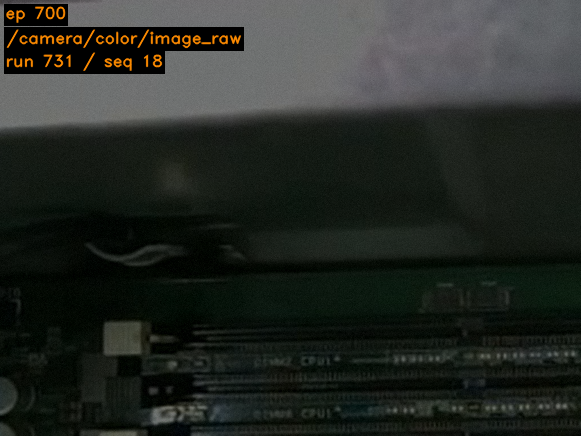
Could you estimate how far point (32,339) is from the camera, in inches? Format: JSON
{"result_in": 7.9}
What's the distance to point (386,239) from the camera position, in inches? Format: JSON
{"result_in": 6.8}
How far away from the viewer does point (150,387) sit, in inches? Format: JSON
{"result_in": 7.1}
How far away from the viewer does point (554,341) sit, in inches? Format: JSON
{"result_in": 6.8}
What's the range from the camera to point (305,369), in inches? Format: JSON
{"result_in": 7.2}
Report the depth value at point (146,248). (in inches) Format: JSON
{"result_in": 6.8}
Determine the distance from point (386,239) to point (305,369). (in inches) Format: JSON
{"result_in": 1.3}
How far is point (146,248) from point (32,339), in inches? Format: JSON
{"result_in": 1.7}
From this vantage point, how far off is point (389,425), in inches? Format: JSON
{"result_in": 7.0}
